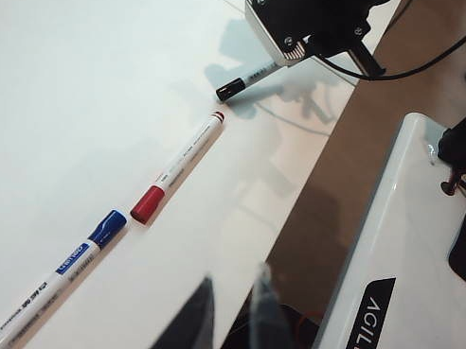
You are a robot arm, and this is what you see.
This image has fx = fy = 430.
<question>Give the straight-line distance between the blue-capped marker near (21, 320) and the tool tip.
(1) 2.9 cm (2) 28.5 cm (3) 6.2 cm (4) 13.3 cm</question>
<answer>(2)</answer>
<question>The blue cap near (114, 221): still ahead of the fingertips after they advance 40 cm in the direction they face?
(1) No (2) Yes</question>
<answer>(1)</answer>
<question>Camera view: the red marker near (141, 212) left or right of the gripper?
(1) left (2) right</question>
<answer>(1)</answer>
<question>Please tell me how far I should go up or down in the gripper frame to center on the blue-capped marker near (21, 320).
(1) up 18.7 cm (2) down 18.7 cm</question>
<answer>(2)</answer>
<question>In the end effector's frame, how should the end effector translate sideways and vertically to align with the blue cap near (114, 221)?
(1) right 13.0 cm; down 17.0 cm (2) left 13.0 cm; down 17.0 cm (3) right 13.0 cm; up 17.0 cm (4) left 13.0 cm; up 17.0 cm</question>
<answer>(2)</answer>
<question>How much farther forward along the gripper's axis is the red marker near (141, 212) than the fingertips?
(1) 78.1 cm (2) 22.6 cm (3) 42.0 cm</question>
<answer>(2)</answer>
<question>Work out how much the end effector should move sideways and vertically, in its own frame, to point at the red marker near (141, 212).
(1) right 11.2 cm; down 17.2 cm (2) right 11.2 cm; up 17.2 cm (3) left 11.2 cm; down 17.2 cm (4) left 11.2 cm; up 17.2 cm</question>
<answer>(3)</answer>
